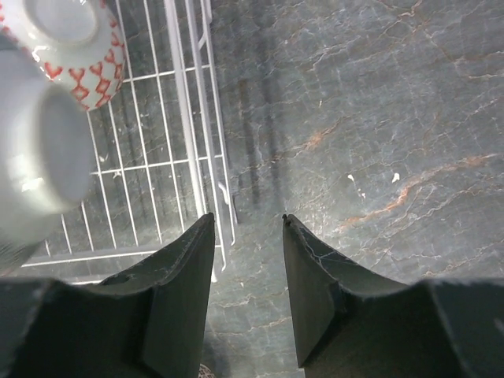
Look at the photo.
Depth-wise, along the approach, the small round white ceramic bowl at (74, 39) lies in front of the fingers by 144mm.
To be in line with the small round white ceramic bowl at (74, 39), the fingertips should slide 127mm left.
